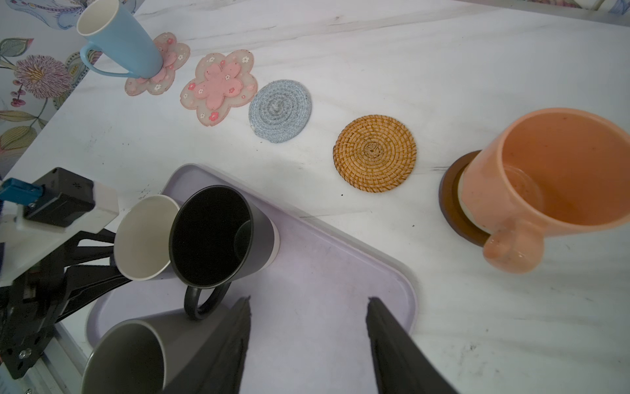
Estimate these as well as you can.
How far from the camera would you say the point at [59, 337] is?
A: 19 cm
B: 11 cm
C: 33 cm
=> C
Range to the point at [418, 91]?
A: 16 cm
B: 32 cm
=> B
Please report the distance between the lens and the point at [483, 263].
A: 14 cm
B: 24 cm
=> B
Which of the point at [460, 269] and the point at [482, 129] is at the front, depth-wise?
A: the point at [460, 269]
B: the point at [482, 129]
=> A
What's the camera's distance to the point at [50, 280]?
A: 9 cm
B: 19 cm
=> B
